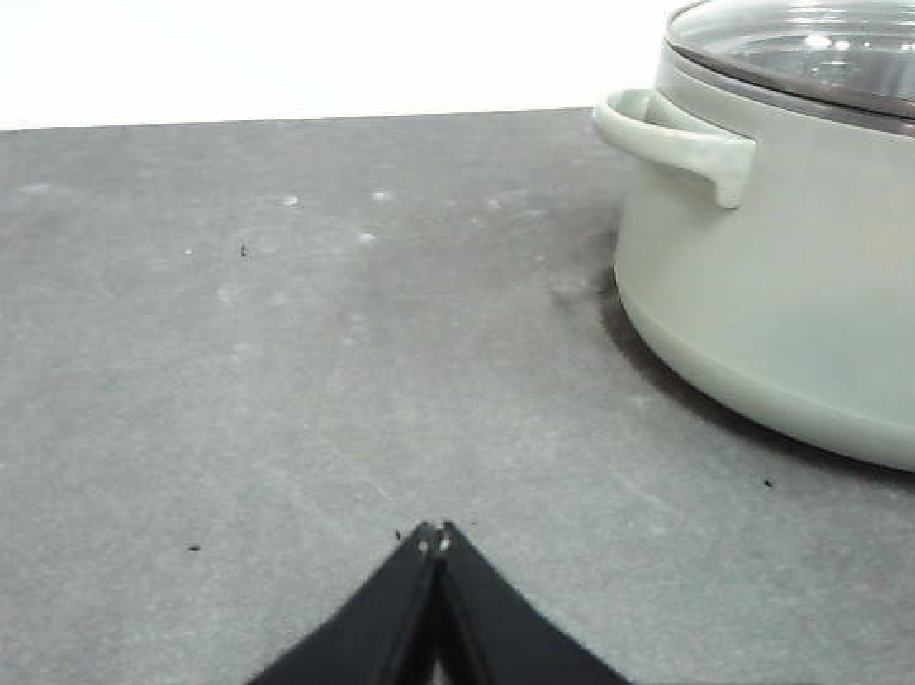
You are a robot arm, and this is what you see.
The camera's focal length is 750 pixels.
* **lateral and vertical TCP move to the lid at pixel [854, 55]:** Right: 8.2 in, then up: 3.9 in.
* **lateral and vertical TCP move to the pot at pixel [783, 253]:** Right: 4.7 in, then up: 1.0 in.
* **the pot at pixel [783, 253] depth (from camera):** 10.3 in.
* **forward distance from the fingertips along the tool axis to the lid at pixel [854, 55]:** 12.1 in.
